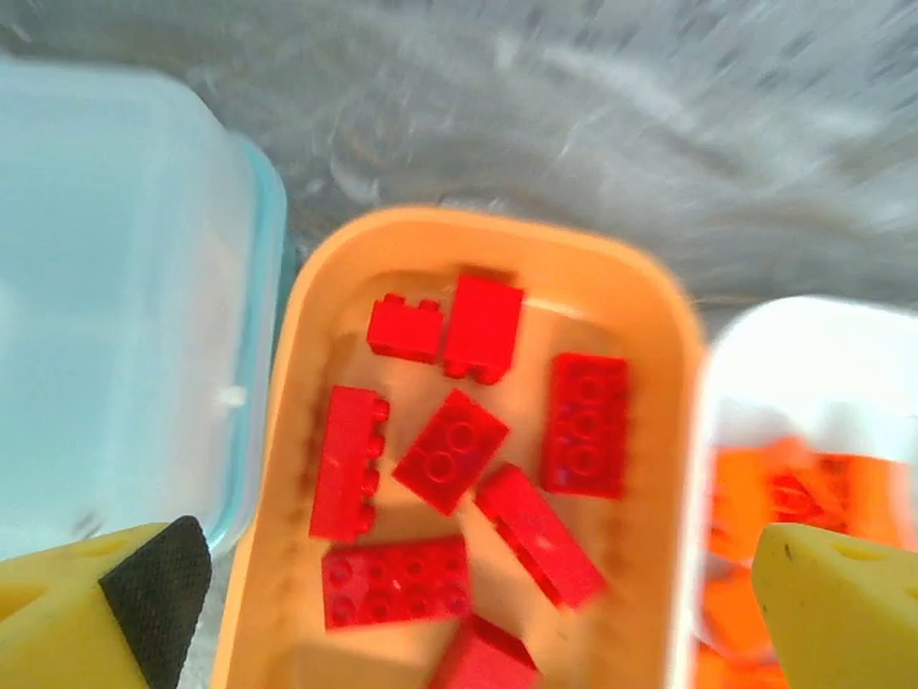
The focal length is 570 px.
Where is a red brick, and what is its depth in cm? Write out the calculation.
Pixel: (453, 460)
Opposite edges: (419, 495), (483, 409)
Size in the image = sqrt((483 - 419)^2 + (495 - 409)^2) = 107 px
Real size ≈ 4.7 cm
Depth = focal length * real size / size in the image = 570 * 4.7 / 107 = 25.0 cm
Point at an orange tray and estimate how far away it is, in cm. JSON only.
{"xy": [647, 431], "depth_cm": 24.3}
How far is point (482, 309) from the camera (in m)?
0.249
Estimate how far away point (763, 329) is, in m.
0.225
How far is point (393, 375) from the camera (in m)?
0.272
